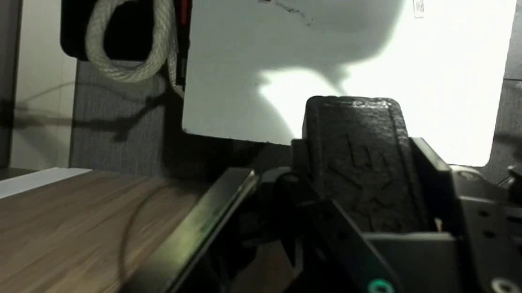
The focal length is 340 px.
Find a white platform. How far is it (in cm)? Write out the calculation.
Position in the image: (336, 41)
Opposite edges: (191, 34), (505, 61)
Span in the image = sqrt((505 - 191)^2 + (61 - 34)^2) = 315 px
Physical span ≈ 29.3 cm
Depth = focal length * physical span / span in the image = 340 * 29.3 / 315 = 31.6 cm
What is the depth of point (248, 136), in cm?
33.1
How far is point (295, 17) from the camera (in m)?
0.324
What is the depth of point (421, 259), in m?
0.088
